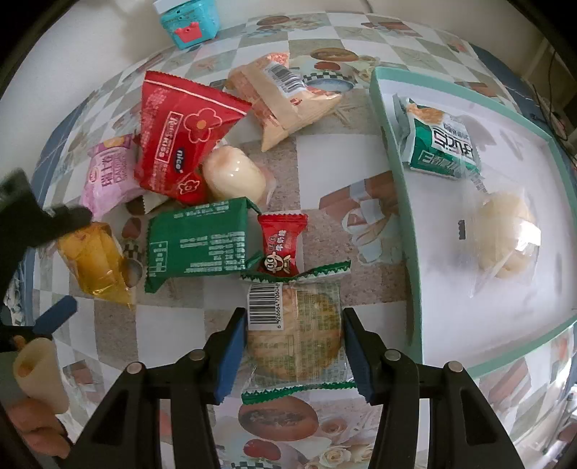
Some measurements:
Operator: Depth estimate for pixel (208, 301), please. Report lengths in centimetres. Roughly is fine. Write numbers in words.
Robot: thirteen centimetres
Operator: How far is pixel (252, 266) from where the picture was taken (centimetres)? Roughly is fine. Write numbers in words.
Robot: eleven centimetres
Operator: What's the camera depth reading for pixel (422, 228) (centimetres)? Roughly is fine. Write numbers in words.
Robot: thirteen centimetres
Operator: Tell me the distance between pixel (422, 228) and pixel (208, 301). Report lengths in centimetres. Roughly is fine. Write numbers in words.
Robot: fifteen centimetres
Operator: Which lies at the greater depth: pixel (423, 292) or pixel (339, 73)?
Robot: pixel (339, 73)
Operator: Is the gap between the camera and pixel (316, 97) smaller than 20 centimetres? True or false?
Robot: true
